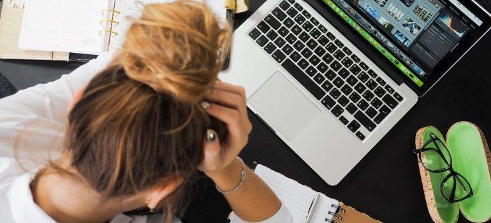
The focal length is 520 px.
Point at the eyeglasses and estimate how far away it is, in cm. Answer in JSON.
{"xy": [442, 164], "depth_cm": 92.5}
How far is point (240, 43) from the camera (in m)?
0.960
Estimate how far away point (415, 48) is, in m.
0.870
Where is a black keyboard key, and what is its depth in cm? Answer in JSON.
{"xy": [303, 79], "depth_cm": 95.0}
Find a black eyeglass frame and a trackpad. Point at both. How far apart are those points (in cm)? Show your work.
Black eyeglass frame: at (445, 169), depth ≈ 90.5 cm
Trackpad: at (284, 106), depth ≈ 94.5 cm
Offset across the image ≈ 29.6 cm
Depth offset = 94.5 - 90.5 = 4.0 cm
Distance = √(offset across the image² + depth offset²) = √(29.6² + 4.0²) = 29.9 cm
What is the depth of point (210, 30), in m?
0.591
